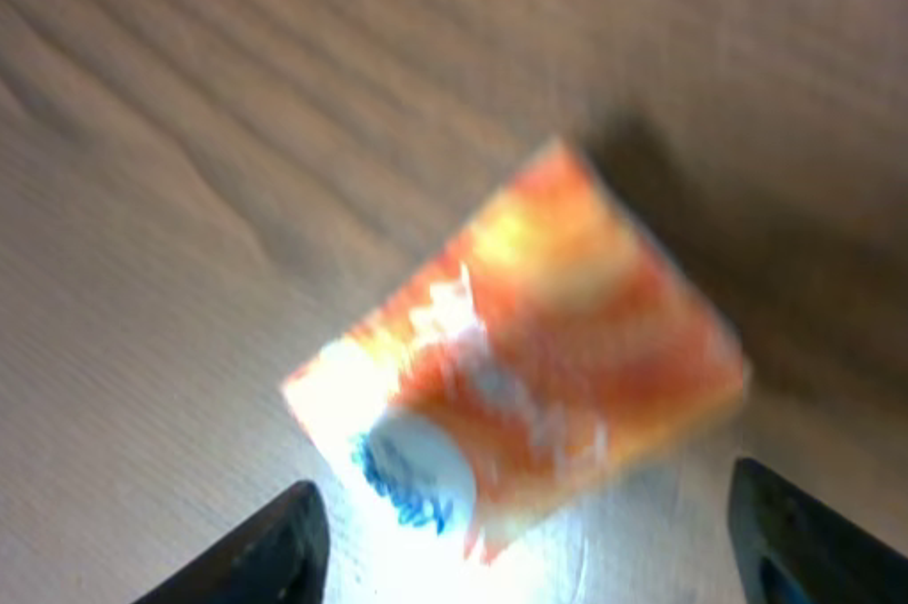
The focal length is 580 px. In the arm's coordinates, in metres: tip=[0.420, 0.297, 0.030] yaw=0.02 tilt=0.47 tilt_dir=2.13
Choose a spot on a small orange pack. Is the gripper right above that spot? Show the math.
Small orange pack: at (516, 372)
Going straight down, the gripper lands at: (518, 506)
Offset right in the image ≈ 0.000 m
Offset up in the image ≈ 0.024 m
Image right, in the arm's axes = (cos(yaw), sin(yaw)) = (cos(0.02), sin(0.02)) = (1.000, 0.020)
Image up, in the arm's axes = (-sin(yaw), cos(yaw)) = (-0.020, 1.000)
Move = offset right * image right + offset up * image up = 0.000 * (1.000, 0.020) + 0.024 * (-0.020, 1.000) = (0.000, 0.024) m
New position = tip + move = (0.420, 0.297) + (0.000, 0.024) = (0.420, 0.321) m
Distance to move = sqrt(0.000^2 + 0.024^2) = 0.024 m
Lined up (within 0.02 m)? 0.024 >= 0.02, so no
